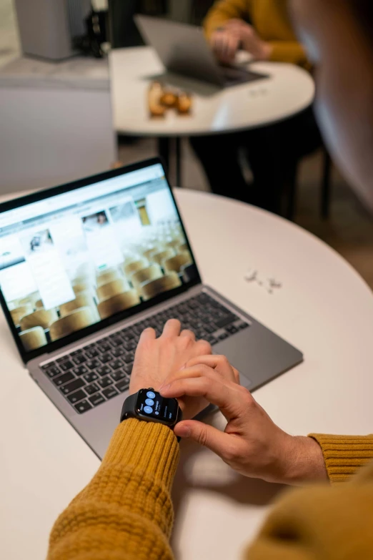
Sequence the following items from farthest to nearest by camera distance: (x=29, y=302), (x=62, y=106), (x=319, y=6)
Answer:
(x=62, y=106), (x=29, y=302), (x=319, y=6)

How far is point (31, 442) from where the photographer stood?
693 millimetres

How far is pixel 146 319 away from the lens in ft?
2.91

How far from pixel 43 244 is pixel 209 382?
366 mm

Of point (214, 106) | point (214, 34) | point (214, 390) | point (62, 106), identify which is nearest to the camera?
point (214, 390)

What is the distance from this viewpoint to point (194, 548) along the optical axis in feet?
1.90

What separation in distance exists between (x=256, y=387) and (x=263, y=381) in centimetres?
1

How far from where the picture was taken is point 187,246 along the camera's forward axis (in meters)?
0.96

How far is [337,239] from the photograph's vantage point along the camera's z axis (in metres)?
2.53

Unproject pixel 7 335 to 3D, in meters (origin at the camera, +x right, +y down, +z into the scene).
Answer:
(-0.31, 0.10, 0.89)

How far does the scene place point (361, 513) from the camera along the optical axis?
358mm

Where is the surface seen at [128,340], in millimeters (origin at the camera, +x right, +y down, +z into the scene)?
(-94, 100, 840)

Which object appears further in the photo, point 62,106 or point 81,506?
point 62,106

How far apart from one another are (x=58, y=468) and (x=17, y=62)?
3.94 feet

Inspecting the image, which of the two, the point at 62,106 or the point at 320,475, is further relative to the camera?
the point at 62,106

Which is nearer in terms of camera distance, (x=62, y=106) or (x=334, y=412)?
(x=334, y=412)

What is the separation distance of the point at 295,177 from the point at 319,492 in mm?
2152

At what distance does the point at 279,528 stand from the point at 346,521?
0.20ft

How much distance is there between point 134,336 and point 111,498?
1.09ft

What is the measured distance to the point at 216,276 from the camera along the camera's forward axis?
3.40ft

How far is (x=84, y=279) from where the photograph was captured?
0.85 m

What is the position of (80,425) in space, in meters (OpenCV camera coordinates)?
(-0.15, 0.20, 0.70)

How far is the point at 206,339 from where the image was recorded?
2.79 feet
